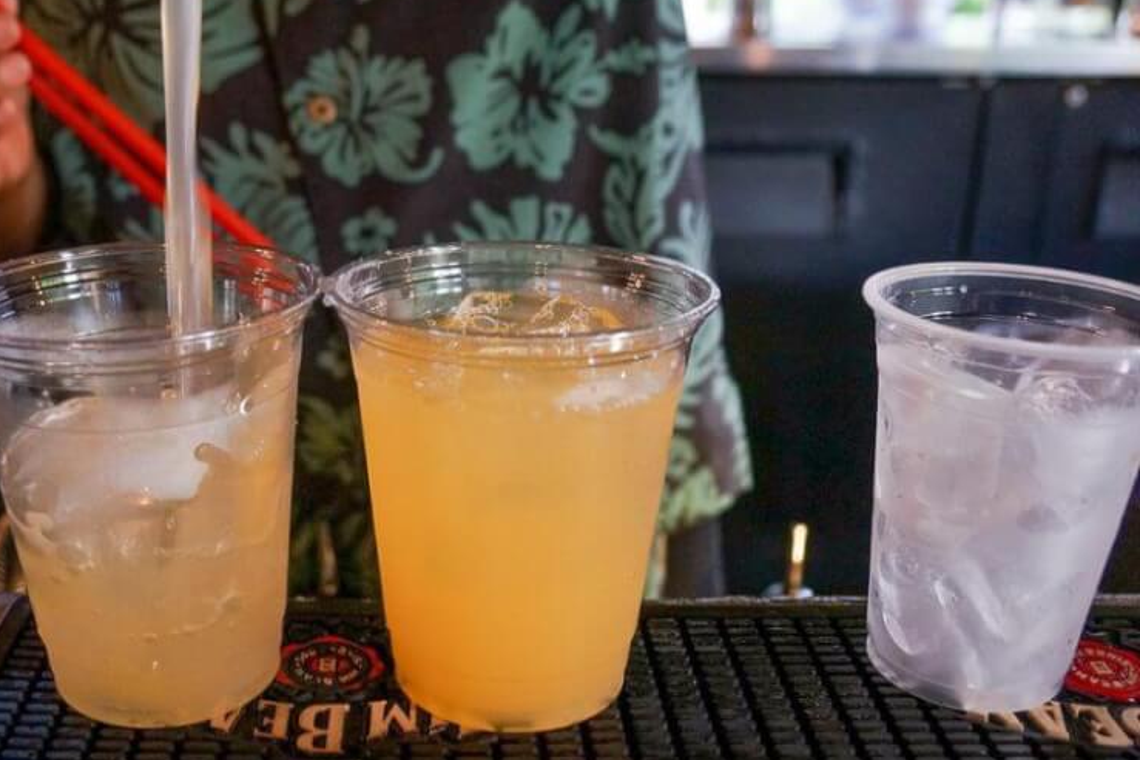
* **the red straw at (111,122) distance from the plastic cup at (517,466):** 185 millimetres
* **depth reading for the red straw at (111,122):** 590 millimetres
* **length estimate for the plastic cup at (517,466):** 118 millimetres
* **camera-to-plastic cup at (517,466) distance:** 479 millimetres
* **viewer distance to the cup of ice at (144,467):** 483 millimetres
